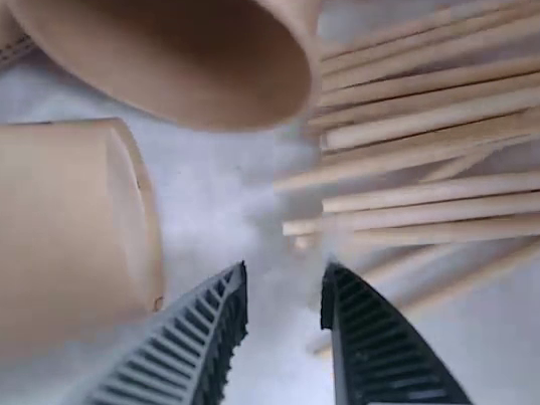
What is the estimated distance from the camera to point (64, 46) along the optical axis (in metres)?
0.151

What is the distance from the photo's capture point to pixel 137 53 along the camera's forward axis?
15.9 cm

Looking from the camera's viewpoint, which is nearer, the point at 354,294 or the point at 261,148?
the point at 354,294

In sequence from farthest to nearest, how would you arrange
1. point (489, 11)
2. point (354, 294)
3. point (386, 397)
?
point (489, 11), point (354, 294), point (386, 397)

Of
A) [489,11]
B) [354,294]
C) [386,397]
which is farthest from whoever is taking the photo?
[489,11]

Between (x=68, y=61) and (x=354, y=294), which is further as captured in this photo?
(x=68, y=61)

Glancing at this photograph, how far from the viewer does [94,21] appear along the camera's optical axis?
0.156 m

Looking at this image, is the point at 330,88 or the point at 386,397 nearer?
the point at 386,397

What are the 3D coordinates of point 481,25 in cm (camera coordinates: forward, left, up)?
(14.6, -6.8, 5.7)

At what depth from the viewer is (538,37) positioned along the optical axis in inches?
5.86

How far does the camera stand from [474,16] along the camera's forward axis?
0.484 ft

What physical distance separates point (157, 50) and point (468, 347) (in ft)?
0.472

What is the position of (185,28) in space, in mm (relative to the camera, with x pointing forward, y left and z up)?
(160, 30, 61)

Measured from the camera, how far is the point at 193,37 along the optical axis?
159 millimetres

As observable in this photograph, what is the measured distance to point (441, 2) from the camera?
153mm

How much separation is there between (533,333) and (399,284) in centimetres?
4.4

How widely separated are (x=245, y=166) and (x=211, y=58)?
0.128 ft

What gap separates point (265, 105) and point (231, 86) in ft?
0.050

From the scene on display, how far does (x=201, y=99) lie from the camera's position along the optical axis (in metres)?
0.157

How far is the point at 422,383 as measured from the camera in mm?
82

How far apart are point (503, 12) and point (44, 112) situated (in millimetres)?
162

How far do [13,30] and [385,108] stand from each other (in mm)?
130

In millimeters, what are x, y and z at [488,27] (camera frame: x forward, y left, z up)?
(146, -71, 57)
